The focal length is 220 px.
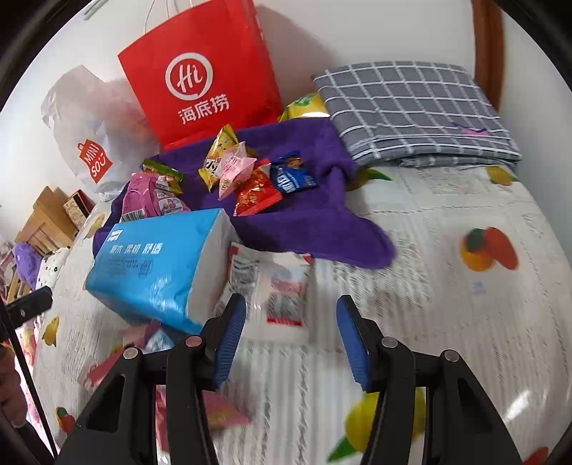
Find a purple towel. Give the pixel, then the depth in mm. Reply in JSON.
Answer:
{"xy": [322, 222], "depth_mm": 163}

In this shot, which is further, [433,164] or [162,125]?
[162,125]

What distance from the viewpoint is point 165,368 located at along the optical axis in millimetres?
63

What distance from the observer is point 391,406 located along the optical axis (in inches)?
1.70

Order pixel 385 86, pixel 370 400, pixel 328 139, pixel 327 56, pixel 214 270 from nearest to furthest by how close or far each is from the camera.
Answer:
pixel 370 400
pixel 214 270
pixel 328 139
pixel 385 86
pixel 327 56

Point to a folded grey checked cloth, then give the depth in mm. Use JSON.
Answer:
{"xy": [415, 111], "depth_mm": 251}

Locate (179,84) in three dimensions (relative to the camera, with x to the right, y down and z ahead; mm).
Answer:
(-176, -250, 248)

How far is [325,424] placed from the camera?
0.340 ft

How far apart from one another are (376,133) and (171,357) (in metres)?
0.28

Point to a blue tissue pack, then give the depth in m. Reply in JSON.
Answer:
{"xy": [154, 268], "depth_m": 0.133}

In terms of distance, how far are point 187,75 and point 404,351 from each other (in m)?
0.40

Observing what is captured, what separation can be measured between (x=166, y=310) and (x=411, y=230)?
206 millimetres

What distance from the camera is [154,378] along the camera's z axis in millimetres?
60

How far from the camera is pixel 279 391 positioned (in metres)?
0.12

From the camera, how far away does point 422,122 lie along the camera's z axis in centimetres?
24.1

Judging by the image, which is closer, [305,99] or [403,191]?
[403,191]

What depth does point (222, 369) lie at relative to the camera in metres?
0.07

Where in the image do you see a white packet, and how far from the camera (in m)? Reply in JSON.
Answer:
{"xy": [282, 286], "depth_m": 0.150}

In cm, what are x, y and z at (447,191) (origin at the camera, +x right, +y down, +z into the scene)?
(17.8, -5.9, 20.0)

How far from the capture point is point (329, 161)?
20.5 centimetres

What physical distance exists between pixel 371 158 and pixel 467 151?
0.15 metres
